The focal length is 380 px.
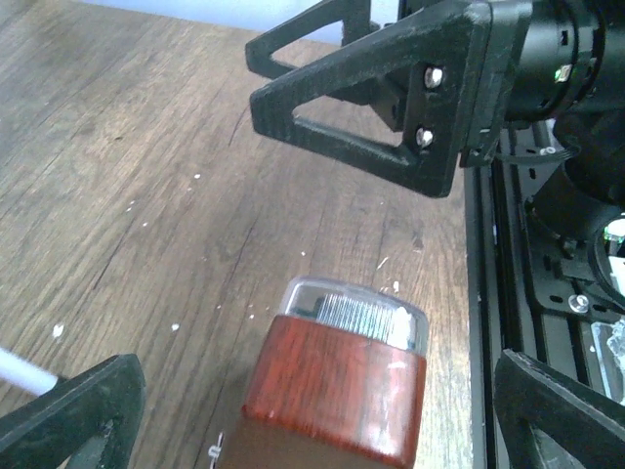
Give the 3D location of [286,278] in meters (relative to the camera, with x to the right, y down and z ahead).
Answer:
(-0.025, 0.034, 0.319)

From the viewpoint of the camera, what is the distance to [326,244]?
1.119 feet

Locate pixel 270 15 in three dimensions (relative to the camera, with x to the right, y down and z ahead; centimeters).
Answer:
(-7.0, -33.4, 56.9)

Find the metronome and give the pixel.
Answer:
[337, 367]

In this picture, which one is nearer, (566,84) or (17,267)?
(566,84)

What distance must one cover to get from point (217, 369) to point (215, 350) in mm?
15

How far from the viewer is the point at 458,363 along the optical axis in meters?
0.288

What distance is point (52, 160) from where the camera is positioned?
37.7cm

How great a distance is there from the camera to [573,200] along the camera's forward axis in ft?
1.019

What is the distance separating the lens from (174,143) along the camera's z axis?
402 millimetres

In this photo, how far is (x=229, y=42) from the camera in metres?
0.518

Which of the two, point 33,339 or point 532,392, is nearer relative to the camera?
point 532,392

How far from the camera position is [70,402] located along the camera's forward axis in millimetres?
68

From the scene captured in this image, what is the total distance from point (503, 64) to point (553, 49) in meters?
0.055

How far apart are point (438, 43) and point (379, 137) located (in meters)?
0.315

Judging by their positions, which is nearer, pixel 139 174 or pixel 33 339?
pixel 33 339

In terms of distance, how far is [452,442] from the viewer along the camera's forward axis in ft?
0.844

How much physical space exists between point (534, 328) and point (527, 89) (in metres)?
0.213
